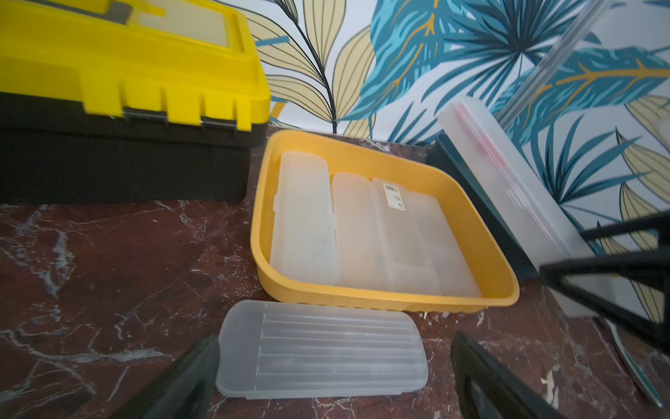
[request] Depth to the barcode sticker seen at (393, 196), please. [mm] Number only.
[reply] 415
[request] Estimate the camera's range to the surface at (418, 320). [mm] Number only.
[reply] 314
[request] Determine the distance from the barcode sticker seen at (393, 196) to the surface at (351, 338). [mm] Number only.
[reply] 237
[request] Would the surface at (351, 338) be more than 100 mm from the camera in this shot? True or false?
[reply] true
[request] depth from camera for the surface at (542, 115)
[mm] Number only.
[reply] 656
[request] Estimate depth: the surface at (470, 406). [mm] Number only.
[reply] 82
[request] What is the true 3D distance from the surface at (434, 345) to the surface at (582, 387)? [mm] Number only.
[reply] 244
